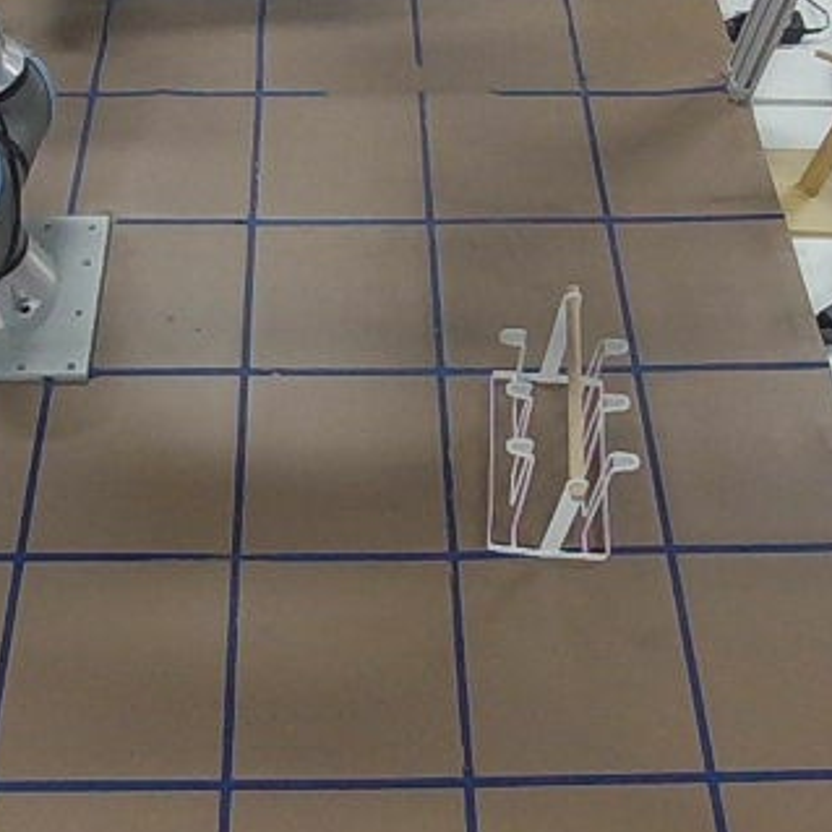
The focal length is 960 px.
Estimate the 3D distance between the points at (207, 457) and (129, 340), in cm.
20.2
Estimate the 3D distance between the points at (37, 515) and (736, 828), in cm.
79.3
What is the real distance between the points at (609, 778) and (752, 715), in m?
0.16
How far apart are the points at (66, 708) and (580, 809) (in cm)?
52.1
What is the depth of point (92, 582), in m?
1.05
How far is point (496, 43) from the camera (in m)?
1.48
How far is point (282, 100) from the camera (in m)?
1.41
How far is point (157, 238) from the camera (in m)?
1.29
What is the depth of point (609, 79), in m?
1.44
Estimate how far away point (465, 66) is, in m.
1.45
